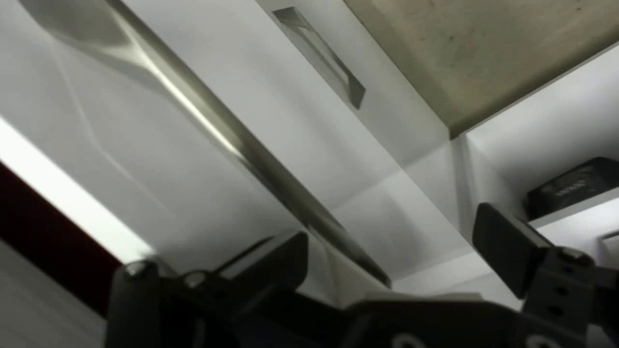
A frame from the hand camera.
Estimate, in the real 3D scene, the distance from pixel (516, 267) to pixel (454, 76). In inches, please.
Just about 4 in.

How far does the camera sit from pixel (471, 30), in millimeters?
Roughly 178 mm from the viewpoint.

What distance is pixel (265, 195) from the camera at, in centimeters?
It's 14 cm away.

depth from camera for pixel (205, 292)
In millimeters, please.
About 98 mm from the camera.

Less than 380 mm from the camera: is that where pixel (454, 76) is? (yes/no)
yes

